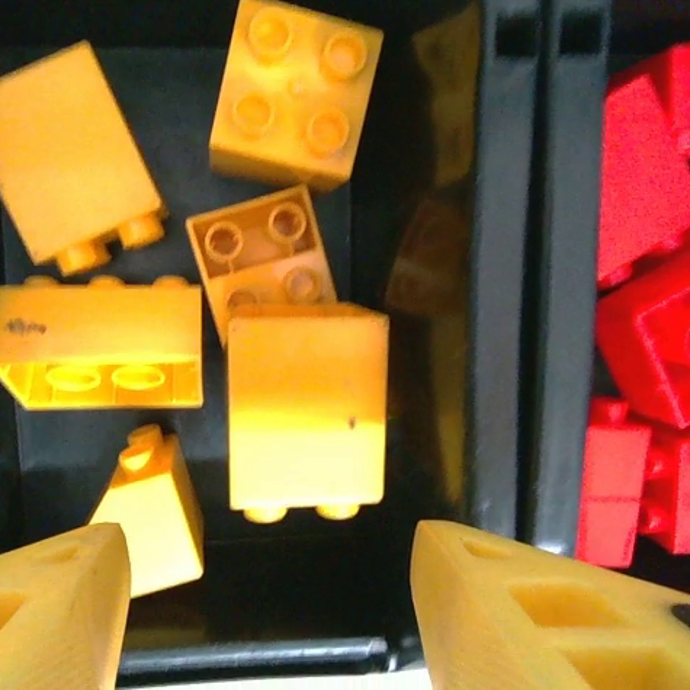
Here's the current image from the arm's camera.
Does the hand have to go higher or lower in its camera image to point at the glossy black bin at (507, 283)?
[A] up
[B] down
A
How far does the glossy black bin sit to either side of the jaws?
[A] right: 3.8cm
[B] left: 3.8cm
A
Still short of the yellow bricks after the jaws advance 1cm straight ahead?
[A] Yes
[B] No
A
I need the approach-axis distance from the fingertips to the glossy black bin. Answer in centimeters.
1.8cm.
